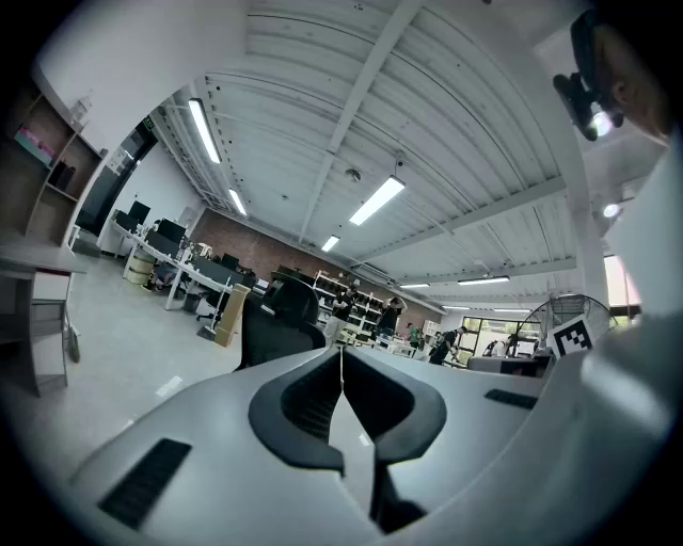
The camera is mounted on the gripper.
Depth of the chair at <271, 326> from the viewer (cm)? 65.8 cm
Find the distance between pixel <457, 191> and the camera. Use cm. 168.3 cm
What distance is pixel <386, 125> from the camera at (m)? 1.281 m
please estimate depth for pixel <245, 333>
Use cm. 74.8 cm
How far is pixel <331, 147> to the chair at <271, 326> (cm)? 187.8 cm
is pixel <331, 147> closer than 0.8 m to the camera Nope
